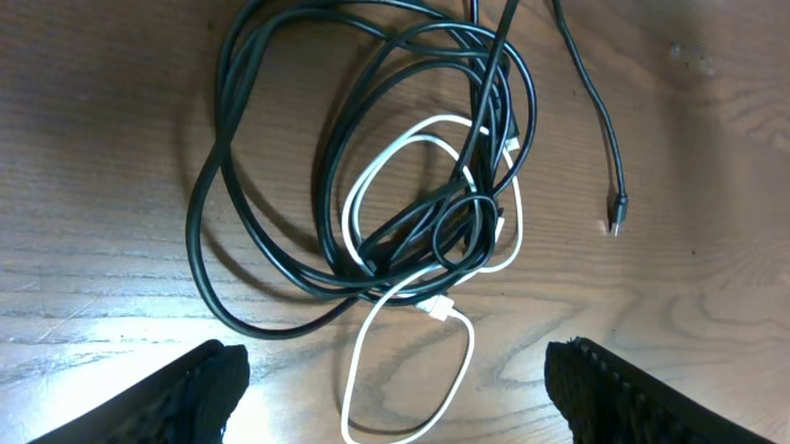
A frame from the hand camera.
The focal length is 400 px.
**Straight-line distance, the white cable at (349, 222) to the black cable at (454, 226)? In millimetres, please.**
around 64mm

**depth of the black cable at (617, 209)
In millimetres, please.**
around 326mm

